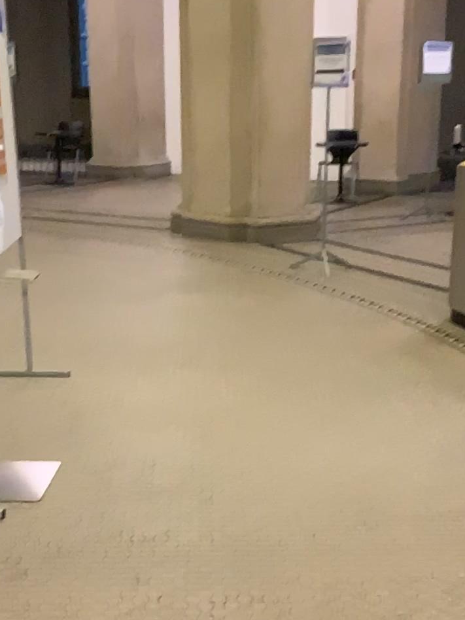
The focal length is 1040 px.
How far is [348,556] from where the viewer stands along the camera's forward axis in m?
3.37

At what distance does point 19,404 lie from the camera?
4.84m

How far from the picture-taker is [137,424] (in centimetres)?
461

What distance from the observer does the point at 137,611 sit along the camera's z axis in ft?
9.95

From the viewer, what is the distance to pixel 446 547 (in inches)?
135

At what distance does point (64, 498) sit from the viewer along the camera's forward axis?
3.84 m

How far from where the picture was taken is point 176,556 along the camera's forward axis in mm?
3387
